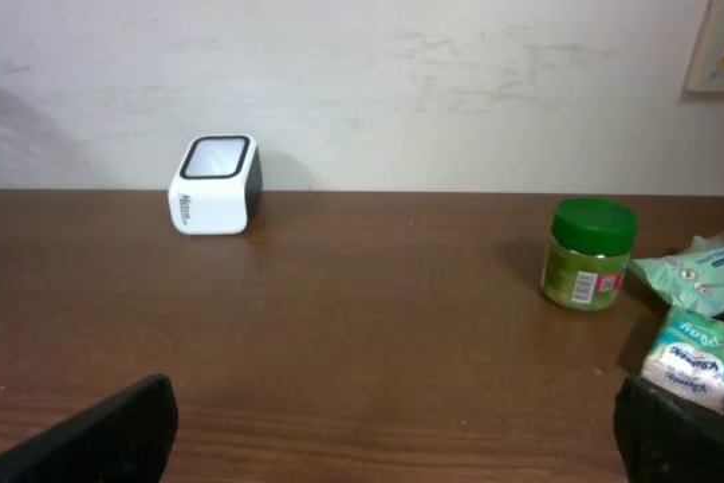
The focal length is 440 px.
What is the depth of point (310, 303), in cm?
40.9
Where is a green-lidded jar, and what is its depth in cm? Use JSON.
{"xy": [595, 223], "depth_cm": 35.1}
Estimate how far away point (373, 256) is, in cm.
48.0
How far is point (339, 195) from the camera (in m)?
0.63
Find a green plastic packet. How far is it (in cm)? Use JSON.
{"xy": [708, 279], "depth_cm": 36.6}
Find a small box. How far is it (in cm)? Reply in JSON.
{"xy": [216, 185], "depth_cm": 50.3}
